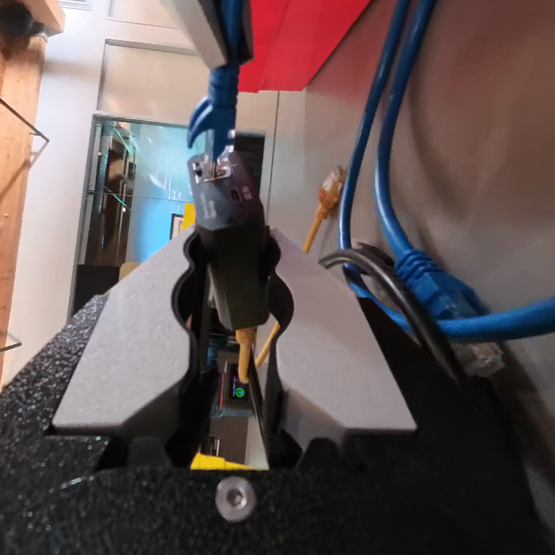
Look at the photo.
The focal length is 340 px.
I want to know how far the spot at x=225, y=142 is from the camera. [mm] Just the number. 105
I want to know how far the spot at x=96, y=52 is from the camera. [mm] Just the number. 3751
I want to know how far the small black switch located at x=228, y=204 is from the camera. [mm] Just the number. 105
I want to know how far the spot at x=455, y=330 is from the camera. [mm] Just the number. 92
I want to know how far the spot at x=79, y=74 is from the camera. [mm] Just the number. 3708
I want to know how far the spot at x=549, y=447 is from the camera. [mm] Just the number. 87
